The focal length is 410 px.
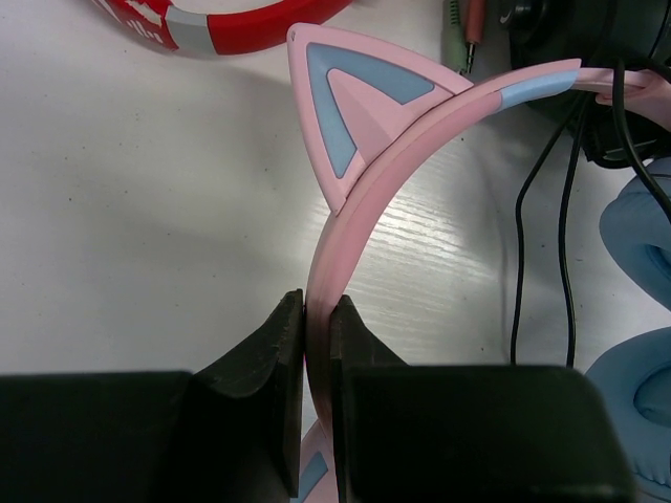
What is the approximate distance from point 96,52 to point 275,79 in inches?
2.90

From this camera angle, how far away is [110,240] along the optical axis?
0.18 m

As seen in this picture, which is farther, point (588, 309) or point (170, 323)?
point (588, 309)

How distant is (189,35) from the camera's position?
0.15m

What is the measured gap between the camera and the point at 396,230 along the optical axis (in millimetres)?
202

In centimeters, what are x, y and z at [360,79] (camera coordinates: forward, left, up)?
(11.5, -0.6, 4.8)

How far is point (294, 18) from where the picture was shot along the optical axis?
0.15 m

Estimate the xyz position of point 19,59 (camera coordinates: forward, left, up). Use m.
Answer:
(0.165, 0.129, 0.078)

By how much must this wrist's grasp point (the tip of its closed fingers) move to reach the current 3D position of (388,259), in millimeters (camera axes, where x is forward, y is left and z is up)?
(55, -31, 15)

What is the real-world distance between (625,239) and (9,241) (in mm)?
249

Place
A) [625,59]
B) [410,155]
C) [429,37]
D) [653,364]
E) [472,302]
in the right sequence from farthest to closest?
[472,302] > [429,37] > [653,364] > [625,59] > [410,155]

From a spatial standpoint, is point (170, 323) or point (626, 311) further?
point (626, 311)

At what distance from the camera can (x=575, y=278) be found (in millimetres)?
224

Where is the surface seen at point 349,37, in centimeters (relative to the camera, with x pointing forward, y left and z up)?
(11.2, -0.3, 5.9)

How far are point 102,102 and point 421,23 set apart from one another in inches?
5.76

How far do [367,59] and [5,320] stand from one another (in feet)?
0.61

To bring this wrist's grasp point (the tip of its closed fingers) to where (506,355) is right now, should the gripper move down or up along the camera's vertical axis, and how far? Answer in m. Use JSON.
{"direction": "down", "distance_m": 0.038}

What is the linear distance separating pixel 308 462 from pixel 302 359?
41 millimetres

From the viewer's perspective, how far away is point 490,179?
207 mm

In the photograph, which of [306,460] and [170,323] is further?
[170,323]

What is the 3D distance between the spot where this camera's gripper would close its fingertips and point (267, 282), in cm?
5.4

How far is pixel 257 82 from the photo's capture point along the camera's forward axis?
0.18 metres

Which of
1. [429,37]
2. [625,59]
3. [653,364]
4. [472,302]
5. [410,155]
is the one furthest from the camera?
[472,302]

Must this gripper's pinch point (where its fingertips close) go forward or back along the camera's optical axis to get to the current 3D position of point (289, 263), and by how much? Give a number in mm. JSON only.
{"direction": "forward", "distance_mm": 47}

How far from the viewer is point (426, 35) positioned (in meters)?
0.19

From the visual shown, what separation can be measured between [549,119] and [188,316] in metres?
0.20

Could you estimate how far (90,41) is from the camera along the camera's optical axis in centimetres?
16.8
